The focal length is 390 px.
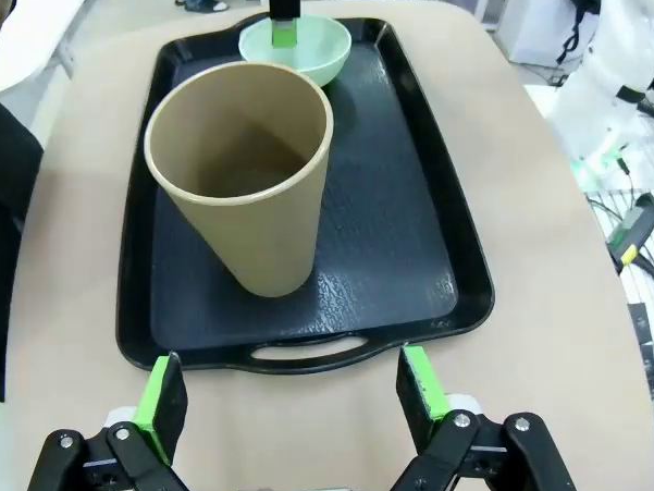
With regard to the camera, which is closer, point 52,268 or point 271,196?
point 271,196

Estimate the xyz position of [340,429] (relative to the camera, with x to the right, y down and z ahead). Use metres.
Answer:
(0.010, 0.133, 0.265)

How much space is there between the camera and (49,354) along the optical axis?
0.916 ft

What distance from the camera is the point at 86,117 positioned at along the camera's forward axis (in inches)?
15.95

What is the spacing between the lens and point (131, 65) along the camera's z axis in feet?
1.465

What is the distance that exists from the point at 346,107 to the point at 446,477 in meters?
0.381

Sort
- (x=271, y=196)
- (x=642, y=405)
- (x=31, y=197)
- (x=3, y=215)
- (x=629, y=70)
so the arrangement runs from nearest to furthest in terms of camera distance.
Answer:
(x=271, y=196) → (x=642, y=405) → (x=3, y=215) → (x=31, y=197) → (x=629, y=70)

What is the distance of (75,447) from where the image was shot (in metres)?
0.075

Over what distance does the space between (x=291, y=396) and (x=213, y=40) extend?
41.2 centimetres

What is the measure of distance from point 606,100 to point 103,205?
66.1 cm

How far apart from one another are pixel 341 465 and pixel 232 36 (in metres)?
0.470

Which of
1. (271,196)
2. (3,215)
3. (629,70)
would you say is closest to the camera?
(271,196)

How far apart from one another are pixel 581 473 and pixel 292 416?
250 millimetres

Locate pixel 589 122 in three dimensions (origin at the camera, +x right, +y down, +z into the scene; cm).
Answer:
(40.6, -19.0, 49.6)

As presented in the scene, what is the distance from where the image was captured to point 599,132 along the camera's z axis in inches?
19.41

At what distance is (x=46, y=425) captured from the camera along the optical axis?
0.823ft

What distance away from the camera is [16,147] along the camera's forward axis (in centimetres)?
33.7

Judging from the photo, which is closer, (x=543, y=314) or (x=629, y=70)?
(x=543, y=314)

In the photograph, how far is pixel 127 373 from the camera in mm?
277

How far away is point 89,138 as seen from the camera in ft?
1.272

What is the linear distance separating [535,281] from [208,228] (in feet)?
0.925

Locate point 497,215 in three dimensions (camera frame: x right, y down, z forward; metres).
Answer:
(0.161, -0.029, 0.348)

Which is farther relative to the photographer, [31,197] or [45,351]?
[31,197]
